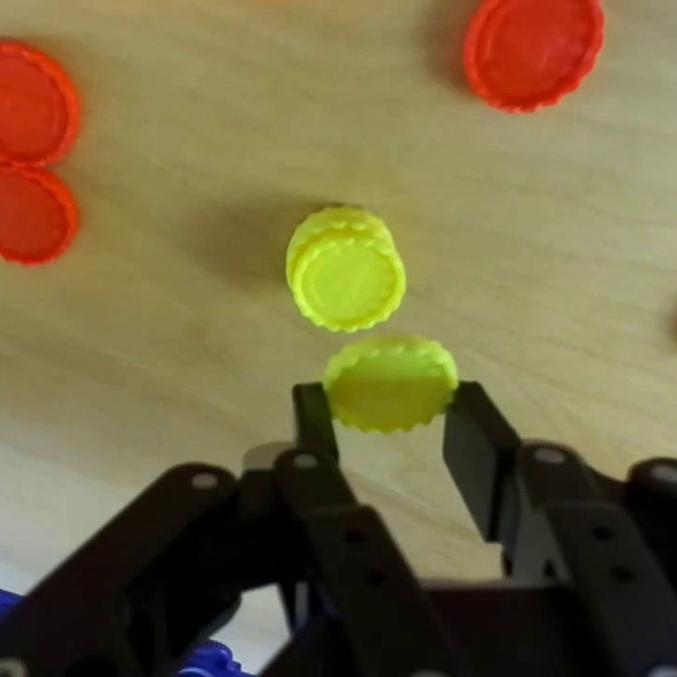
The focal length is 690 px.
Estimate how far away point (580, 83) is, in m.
0.175
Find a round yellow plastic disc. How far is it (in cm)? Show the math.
Pixel: (343, 259)
Opposite edges: (292, 290), (395, 249)
Size in the image = √((395 − 292)² + (290 − 249)²) = 111 px
Real size ≈ 3.1 cm
Depth = focal length × real size ÷ size in the image = 690 × 3.1 ÷ 111 = 19.3 cm
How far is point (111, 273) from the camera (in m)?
0.217
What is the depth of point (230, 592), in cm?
12.2
